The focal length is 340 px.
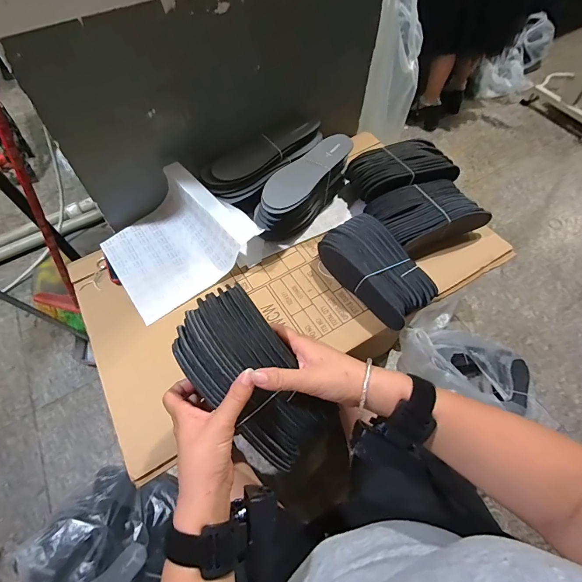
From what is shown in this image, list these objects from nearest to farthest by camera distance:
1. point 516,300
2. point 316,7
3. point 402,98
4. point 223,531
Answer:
point 223,531 → point 316,7 → point 402,98 → point 516,300

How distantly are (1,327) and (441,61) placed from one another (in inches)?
87.02

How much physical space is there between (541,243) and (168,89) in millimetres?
1536

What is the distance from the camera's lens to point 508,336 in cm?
125.3

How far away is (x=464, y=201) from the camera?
646 mm

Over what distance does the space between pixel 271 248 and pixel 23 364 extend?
3.497 feet

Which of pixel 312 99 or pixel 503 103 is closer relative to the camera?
pixel 312 99

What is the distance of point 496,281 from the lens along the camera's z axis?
1359 mm

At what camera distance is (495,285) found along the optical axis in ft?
4.449

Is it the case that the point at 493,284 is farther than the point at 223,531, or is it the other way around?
the point at 493,284

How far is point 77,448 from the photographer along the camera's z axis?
1.027m

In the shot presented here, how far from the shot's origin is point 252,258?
2.136 feet

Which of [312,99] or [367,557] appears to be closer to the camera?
[367,557]

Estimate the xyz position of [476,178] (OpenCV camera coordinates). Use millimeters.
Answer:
(878, -541, 1690)

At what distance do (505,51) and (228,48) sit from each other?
2048mm

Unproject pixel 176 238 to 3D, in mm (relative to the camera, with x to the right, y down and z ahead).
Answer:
(-227, -105, 659)

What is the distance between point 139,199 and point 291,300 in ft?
1.182

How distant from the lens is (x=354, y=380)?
13.27 inches

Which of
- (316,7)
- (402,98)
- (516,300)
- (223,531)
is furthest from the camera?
(516,300)

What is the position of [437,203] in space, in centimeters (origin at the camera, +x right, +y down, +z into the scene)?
(26.2, -16.1, 63.8)

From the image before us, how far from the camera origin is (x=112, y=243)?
0.653 m

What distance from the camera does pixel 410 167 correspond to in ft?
2.266

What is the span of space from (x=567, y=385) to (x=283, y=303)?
1.089 m
